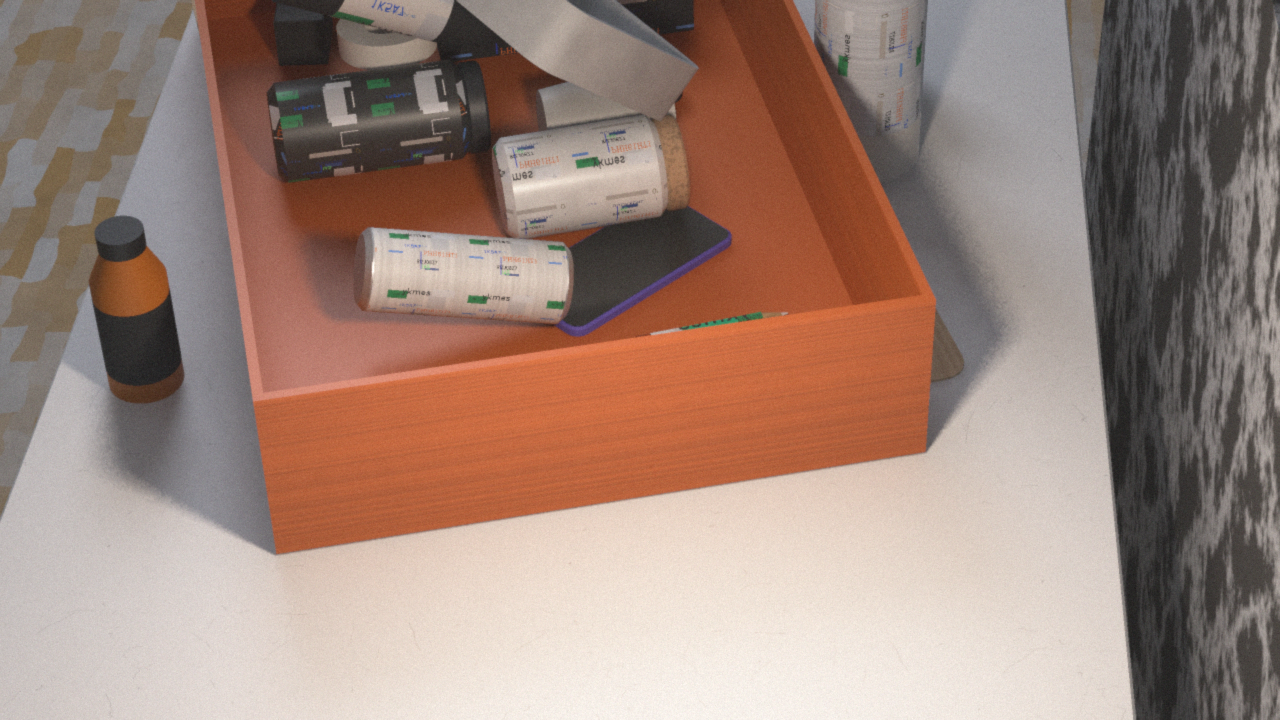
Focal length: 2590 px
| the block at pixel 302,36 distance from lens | 1.92 meters. |
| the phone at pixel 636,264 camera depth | 1.73 meters. |
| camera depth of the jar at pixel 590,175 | 1.71 meters. |
